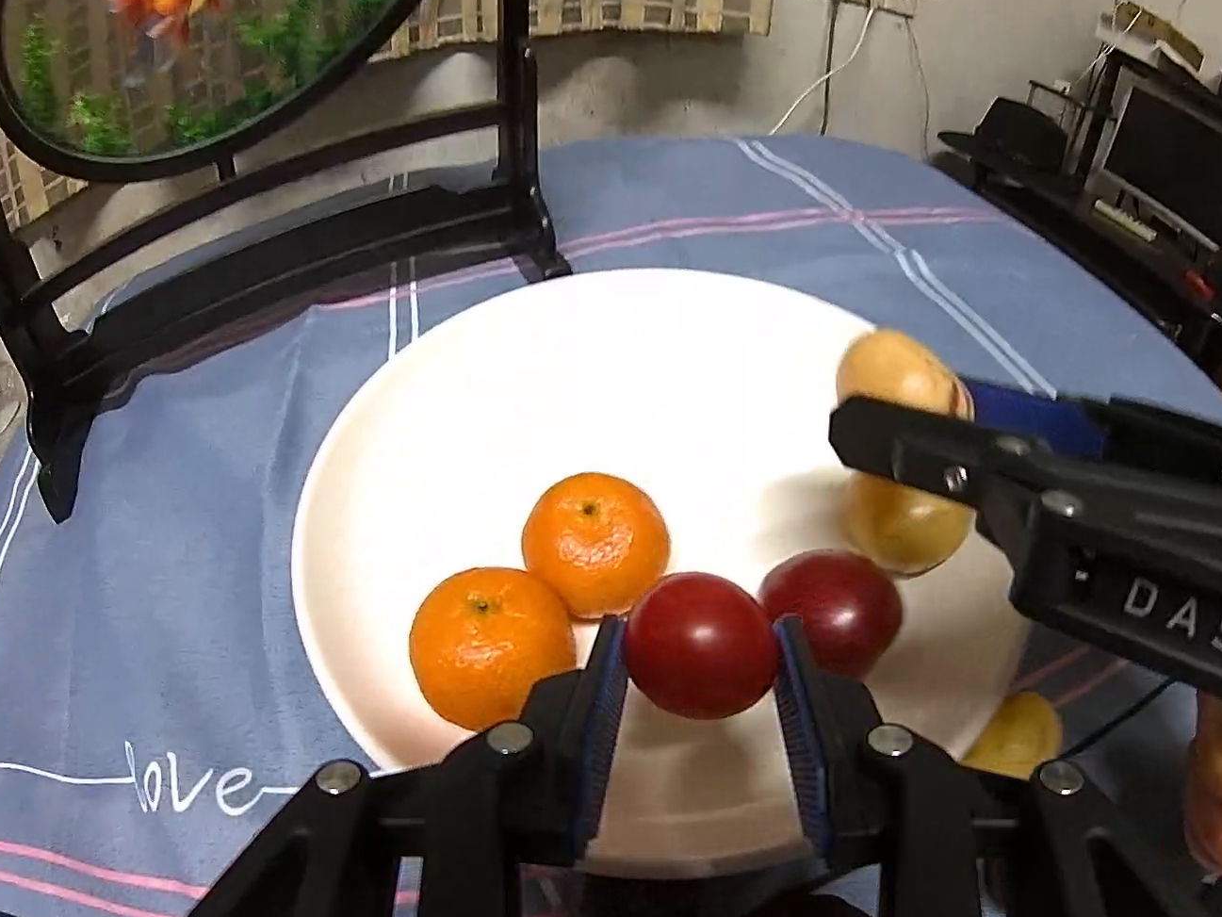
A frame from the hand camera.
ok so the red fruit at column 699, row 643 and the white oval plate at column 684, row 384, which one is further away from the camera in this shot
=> white oval plate
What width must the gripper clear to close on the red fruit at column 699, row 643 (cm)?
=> 2.8
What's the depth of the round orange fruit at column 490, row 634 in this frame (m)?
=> 0.131
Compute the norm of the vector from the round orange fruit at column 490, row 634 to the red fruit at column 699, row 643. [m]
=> 0.060
